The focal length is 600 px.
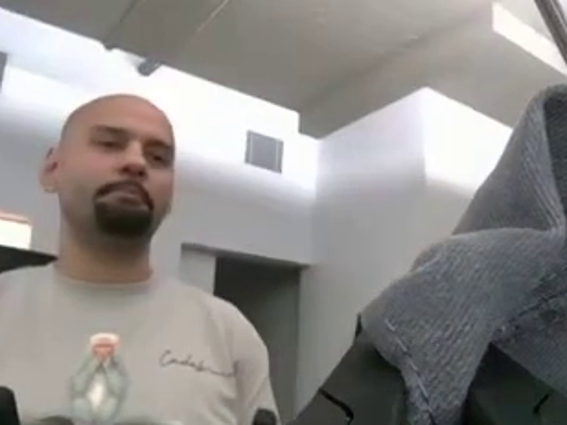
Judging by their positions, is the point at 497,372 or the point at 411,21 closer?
the point at 497,372

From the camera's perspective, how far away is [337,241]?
3.962 meters

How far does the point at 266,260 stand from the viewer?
4.010 meters

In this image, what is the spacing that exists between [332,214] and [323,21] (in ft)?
4.218

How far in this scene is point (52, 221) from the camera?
11.396 feet

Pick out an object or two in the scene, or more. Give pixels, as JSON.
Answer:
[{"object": "person", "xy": [105, 365]}]

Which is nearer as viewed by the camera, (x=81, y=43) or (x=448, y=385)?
(x=448, y=385)

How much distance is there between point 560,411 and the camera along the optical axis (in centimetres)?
6.4

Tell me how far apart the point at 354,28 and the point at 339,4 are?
199mm

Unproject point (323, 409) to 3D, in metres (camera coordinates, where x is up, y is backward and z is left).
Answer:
(-0.023, -0.069, -0.005)

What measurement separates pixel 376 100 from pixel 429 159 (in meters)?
0.680

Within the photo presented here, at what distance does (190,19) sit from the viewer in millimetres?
3471

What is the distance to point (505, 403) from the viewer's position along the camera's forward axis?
67mm

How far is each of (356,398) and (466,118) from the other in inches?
154.18

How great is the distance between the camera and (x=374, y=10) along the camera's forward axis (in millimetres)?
3251

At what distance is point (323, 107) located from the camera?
418.0 cm

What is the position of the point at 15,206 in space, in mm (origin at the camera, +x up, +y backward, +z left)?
(24, -3409, 1412)
